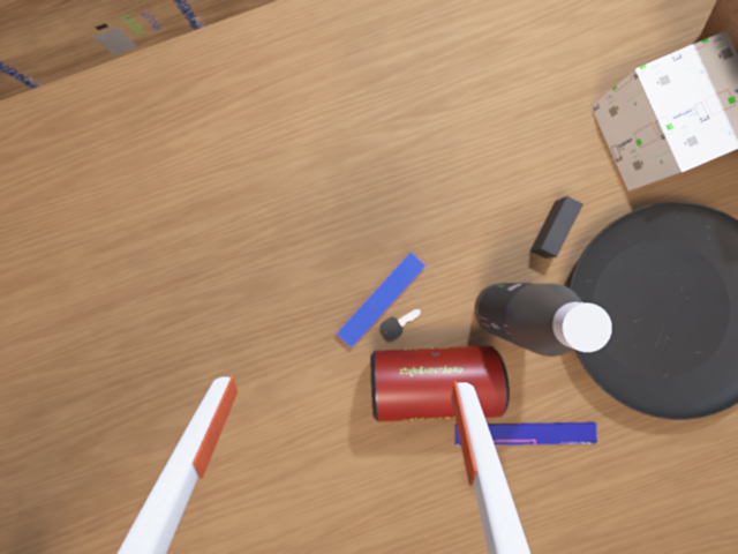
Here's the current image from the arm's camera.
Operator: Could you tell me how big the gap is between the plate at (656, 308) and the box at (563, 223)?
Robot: About 22 mm.
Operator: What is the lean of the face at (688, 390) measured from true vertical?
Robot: About 71 degrees.
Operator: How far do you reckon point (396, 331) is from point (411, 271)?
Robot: About 65 mm.
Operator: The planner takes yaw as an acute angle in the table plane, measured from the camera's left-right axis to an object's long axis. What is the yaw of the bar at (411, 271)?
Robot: About 48 degrees.
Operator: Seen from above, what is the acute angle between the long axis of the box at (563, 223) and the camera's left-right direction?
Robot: About 63 degrees.
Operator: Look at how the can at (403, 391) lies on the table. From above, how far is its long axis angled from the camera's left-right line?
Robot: About 3 degrees.
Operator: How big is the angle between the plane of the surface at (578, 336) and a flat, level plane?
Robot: About 0 degrees.
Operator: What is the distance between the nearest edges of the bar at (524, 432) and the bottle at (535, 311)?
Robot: About 92 mm.
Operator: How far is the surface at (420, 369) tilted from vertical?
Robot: About 53 degrees.
